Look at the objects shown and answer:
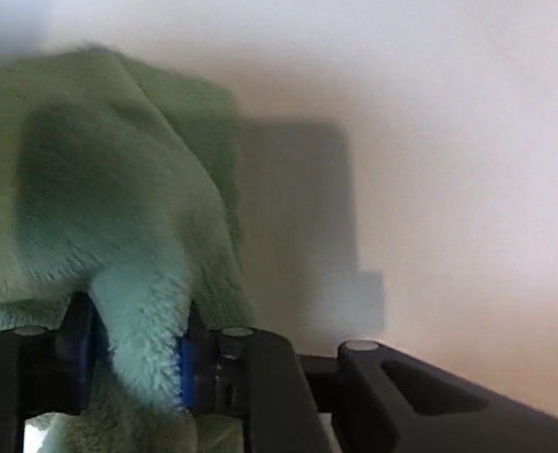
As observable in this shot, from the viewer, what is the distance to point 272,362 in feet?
0.298

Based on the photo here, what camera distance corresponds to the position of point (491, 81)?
23.0 cm

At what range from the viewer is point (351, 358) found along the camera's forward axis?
0.091m

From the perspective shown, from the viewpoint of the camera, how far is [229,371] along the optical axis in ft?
0.311

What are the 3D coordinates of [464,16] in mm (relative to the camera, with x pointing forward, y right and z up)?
(241, 89, 93)

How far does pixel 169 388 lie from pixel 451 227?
13.3 cm

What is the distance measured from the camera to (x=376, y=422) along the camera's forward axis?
0.077m

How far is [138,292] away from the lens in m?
0.109

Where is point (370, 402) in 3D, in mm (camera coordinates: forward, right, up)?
(80, 14, -25)

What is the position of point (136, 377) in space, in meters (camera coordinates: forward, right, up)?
(0.106, -0.027, -0.030)

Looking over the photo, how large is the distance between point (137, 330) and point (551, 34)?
241mm

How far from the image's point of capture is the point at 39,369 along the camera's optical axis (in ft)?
0.285

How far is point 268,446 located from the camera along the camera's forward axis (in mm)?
68

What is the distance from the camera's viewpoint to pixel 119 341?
0.107 metres
